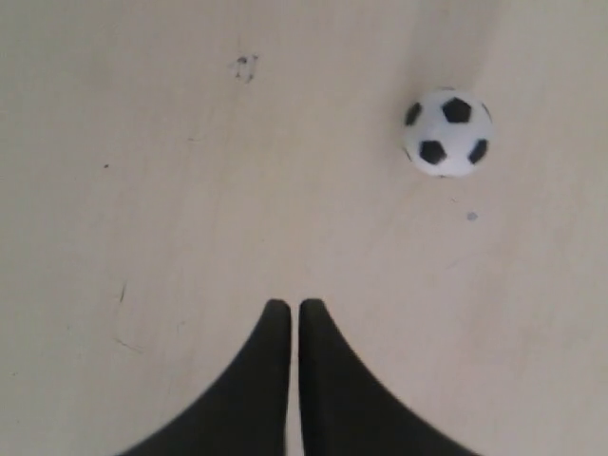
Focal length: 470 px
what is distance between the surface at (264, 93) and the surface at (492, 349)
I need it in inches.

7.0

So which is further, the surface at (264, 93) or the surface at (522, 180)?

surface at (522, 180)

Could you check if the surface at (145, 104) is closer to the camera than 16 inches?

yes

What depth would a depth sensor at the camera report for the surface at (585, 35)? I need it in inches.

8.4

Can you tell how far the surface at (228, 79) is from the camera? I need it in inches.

7.5

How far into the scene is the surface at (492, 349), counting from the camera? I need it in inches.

9.8

